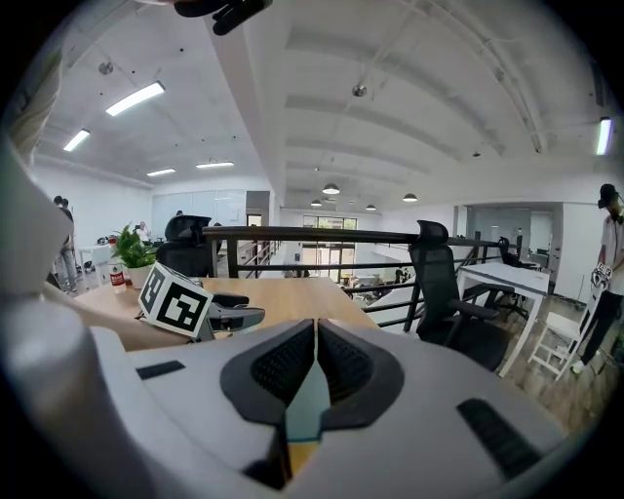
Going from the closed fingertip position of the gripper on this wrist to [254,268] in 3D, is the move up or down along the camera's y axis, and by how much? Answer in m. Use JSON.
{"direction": "down", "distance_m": 0.072}

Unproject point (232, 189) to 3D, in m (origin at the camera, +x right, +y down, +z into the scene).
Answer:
(-3.093, -2.202, 4.829)

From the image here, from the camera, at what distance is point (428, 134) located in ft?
9.130

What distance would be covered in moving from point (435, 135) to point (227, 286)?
5.371m

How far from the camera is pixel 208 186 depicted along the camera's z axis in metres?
4.617

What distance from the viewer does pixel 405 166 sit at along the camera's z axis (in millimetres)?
4673

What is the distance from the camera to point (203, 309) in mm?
161

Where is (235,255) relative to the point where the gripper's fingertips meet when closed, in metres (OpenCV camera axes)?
(-0.476, -0.011, 0.714)

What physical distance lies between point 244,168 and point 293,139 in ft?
7.013

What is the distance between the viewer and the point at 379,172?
5.609 meters

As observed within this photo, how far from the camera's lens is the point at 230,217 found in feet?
16.459

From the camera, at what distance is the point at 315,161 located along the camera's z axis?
512.3 cm

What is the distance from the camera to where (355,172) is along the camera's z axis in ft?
18.606

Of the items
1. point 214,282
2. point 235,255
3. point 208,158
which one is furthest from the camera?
point 208,158

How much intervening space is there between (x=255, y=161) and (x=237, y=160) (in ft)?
2.283

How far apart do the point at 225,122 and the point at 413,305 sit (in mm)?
5204

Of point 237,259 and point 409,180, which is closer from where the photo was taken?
point 237,259

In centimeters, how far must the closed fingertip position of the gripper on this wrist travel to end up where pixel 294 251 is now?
872.9

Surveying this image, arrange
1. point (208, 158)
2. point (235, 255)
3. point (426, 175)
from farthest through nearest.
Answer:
point (426, 175) > point (208, 158) > point (235, 255)

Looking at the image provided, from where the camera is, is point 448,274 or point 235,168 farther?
point 235,168

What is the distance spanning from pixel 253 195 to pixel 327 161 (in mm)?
3093

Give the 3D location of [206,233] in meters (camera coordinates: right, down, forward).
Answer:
(-0.651, -0.092, 0.755)

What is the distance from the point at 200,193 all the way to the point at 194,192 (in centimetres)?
26.4

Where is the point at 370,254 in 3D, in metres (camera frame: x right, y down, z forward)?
(3.446, 0.379, 8.900)

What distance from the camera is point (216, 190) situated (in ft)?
15.391

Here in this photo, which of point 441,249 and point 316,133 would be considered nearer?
point 441,249

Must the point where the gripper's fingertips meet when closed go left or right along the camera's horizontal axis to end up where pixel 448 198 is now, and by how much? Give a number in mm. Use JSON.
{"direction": "right", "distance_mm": 4919}
